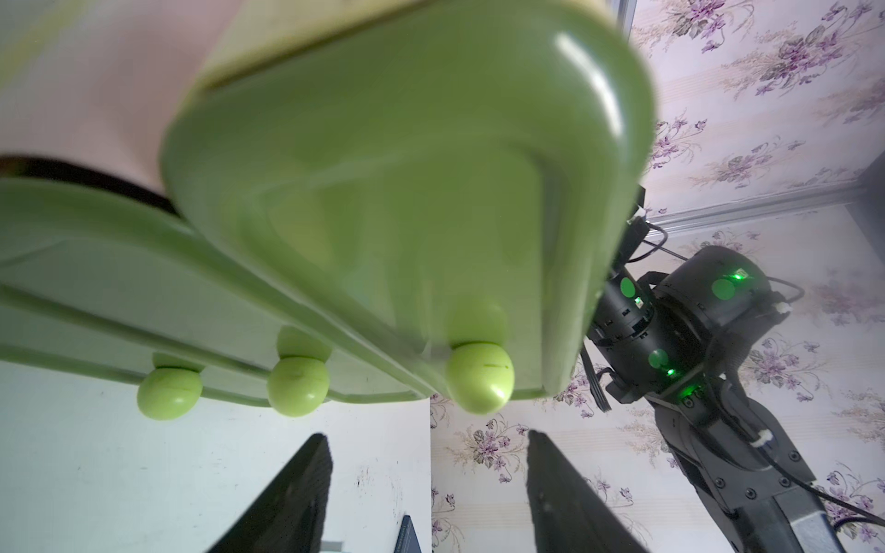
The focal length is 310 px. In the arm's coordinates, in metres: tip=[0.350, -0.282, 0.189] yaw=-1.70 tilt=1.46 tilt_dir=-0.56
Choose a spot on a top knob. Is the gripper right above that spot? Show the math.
Top knob: at (478, 378)
Going straight down, the gripper lands at: (38, 472)
Error right in the image ≈ -0.006 m (measured parallel to the ground, though from here the point appears right of the landing spot)
Error up in the image ≈ 0.016 m
Image right, in the arm's axes = (cos(yaw), sin(yaw)) = (cos(-1.70), sin(-1.70)) = (-0.129, -0.992)
Image up, in the arm's axes = (-sin(yaw), cos(yaw)) = (0.992, -0.129)
Move = error right × image right + error up × image up = -0.006 × (-0.129, -0.992) + 0.016 × (0.992, -0.129) = (0.017, 0.004) m
Target = tip + move = (0.350, -0.282) + (0.017, 0.004) = (0.367, -0.278) m
Length of the move = √(0.017² + 0.004²) = 0.017 m
Lined up (within 0.02 m)? 0.017 < 0.02, so yes
